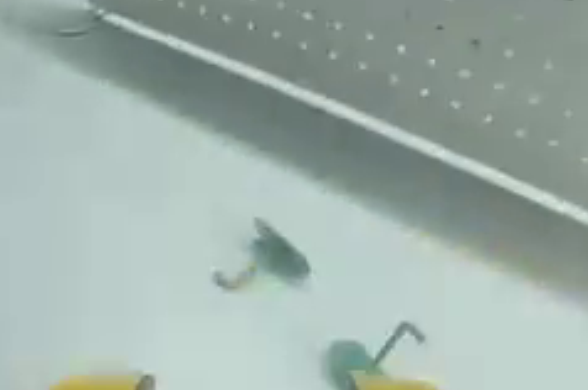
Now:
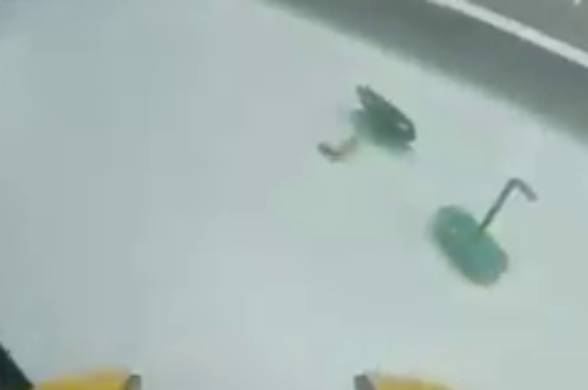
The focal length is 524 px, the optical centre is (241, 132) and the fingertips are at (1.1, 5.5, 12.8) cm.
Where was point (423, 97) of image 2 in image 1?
[320, 227]
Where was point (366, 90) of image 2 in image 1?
[263, 223]
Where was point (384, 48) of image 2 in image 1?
[285, 169]
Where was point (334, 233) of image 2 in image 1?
[223, 368]
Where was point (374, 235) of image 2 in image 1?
[265, 369]
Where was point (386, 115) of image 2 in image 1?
[282, 249]
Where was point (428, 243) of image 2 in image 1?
[320, 377]
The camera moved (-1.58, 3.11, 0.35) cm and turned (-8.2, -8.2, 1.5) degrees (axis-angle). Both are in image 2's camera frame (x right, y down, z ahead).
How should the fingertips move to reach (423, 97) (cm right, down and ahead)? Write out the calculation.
Match in image 1: (320, 227)
Lens distortion: small
With the camera's turn undone = (320, 227) rotated by (8.2, 8.2, -1.5) degrees = (399, 150)
Shift in y = 150 - 97 = 53 px
Pixels from centre = 150 - 132 = 18 px
Depth = (focal length × move down - pixels from centre × move ahead) / shift = (524 × 3.11 - 18 × 0.35) / 53 = (1629.64 - 6.3) / 53 = 1623.34 / 53 = 30.6 cm
Right of the camera ≈ 11.1 cm
Down from the camera ≈ -2.1 cm
Offset = (right, down, depth) - fingertips = (11.1, -2.1, 30.6) - (1.1, 5.5, 12.8) = (10.0, -7.6, 17.8) cm
Is that point where the fingertips would close? no
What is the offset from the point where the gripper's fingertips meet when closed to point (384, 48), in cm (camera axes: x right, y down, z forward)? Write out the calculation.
Match in image 1: (285, 169)
Lens distortion: too large to triangulate
Depth by eye ≈ 35.1 cm
Right of the camera ≈ 9.9 cm
Down from the camera ≈ -5.8 cm
Offset = (right, down, depth) - fingertips = (9.9, -5.8, 35.1) - (1.1, 5.5, 12.8) = (8.8, -11.3, 22.3) cm
Is that point where the fingertips would close? no
